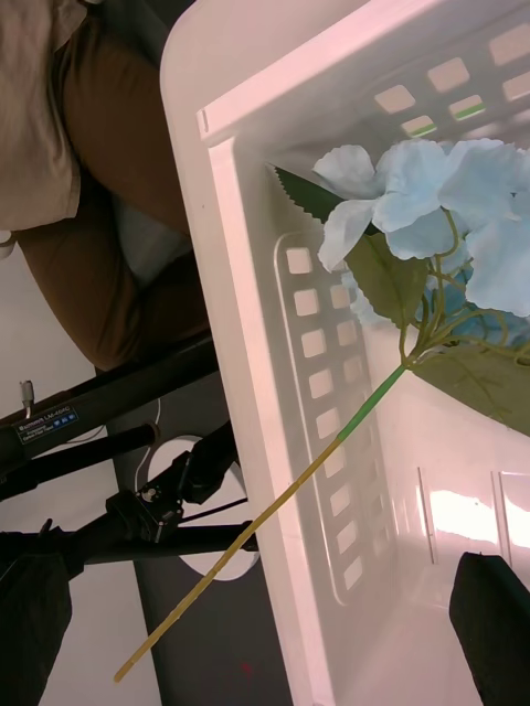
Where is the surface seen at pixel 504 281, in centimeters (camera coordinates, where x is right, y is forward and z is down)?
(8.0, 14.2, -2.4)

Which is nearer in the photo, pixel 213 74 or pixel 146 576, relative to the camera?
pixel 213 74

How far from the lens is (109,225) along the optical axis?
83.3cm

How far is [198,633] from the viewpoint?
1835mm

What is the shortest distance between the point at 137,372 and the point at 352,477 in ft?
1.009

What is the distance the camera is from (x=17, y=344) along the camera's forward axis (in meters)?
1.610

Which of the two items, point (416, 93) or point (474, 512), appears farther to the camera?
point (474, 512)

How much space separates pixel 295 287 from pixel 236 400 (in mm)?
179

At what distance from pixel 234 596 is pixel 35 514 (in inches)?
32.67

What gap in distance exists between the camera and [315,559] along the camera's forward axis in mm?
250

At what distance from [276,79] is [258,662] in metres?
1.946

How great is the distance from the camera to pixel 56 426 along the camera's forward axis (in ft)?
1.442

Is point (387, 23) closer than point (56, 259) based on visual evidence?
Yes

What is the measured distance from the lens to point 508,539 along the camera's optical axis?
27.6cm

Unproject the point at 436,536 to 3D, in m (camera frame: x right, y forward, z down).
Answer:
(0.123, 0.304, 0.130)

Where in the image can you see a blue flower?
[443, 222]

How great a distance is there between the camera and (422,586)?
31.5 cm

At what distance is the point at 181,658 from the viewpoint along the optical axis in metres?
1.953
